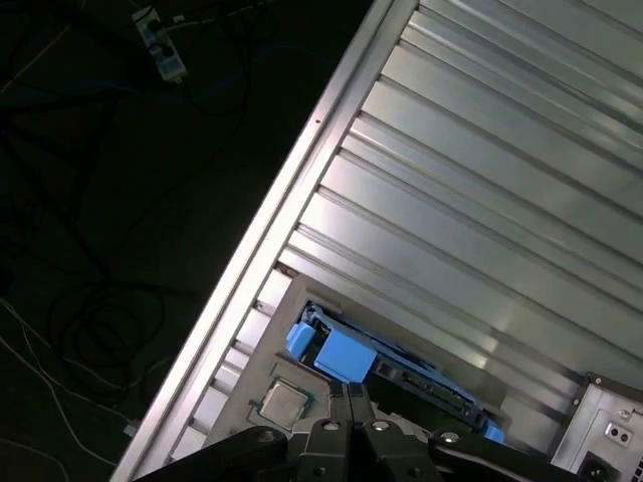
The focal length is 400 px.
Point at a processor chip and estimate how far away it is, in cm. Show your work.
Position in the image: (283, 402)
Opposite edges: (266, 394), (301, 414)
Size in the image = √((301 − 266)² + (414 − 394)²) = 40 px
Physical size ≈ 3.4 cm
Depth = focal length × physical size ÷ size in the image = 400 × 3.4 ÷ 40 = 34.0 cm
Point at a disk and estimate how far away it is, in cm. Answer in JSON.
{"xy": [406, 375], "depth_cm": 20.6}
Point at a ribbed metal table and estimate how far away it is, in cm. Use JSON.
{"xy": [481, 200], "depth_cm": 36.7}
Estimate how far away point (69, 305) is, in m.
1.16
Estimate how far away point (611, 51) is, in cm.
37.7
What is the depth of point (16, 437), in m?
1.16
